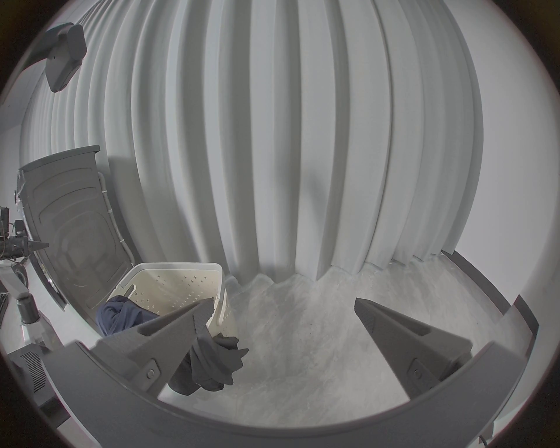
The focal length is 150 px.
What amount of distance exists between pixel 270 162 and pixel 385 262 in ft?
2.907

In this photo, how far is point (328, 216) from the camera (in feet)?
2.159

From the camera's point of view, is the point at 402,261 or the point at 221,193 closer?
the point at 221,193

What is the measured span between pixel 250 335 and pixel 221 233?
49.5 cm

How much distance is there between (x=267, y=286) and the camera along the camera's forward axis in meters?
0.809

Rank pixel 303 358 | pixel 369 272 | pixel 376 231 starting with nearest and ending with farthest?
pixel 303 358
pixel 376 231
pixel 369 272

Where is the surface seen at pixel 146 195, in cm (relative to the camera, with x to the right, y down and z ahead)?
(-61.8, -13.2, 55.3)

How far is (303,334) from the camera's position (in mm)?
551

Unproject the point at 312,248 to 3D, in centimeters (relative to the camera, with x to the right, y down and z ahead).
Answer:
(16.0, 12.6, 74.4)

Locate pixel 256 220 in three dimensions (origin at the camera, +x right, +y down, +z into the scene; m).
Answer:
(-0.115, -0.018, 0.721)

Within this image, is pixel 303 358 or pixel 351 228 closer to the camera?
pixel 303 358

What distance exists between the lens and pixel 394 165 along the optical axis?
61.0 centimetres

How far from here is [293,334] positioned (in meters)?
0.556

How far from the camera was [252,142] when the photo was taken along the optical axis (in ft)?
1.883

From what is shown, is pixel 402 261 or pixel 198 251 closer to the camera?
pixel 198 251

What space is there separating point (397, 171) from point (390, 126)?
0.232m

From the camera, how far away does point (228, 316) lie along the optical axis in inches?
17.52

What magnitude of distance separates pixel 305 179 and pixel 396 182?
479 millimetres

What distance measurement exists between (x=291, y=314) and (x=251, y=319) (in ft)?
0.617

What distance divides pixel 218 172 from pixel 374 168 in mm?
659

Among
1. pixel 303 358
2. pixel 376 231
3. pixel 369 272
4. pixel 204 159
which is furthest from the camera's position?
pixel 369 272

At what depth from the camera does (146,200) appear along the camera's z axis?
0.559 metres

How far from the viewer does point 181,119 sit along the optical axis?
17.59 inches
